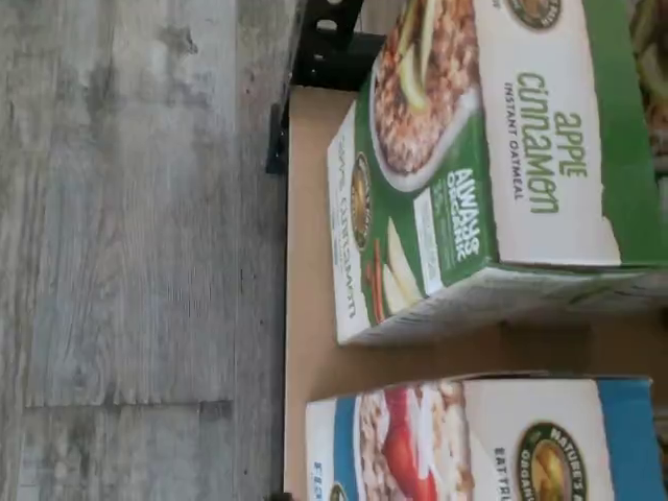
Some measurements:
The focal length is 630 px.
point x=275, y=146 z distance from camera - 44.6 centimetres
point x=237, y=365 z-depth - 44.0 centimetres
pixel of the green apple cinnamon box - x=492, y=158
